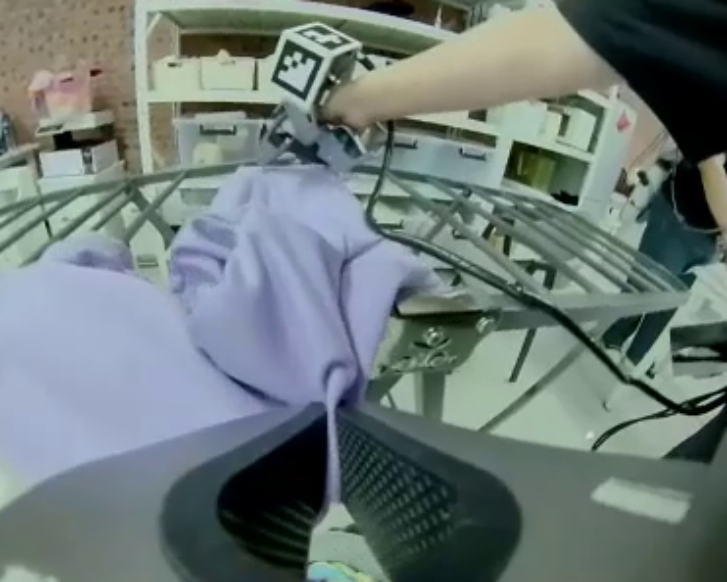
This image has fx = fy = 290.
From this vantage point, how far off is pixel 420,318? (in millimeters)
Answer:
Around 165 millimeters.
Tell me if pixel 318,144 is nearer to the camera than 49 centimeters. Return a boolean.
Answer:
true
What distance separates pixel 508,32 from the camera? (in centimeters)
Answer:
I'd say 19.0 centimeters.
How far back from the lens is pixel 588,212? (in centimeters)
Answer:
It's about 221.3 centimeters away.
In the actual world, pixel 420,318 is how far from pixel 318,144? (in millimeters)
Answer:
I get 263 millimeters.
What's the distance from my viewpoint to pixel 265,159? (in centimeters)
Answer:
I'd estimate 35.7 centimeters.
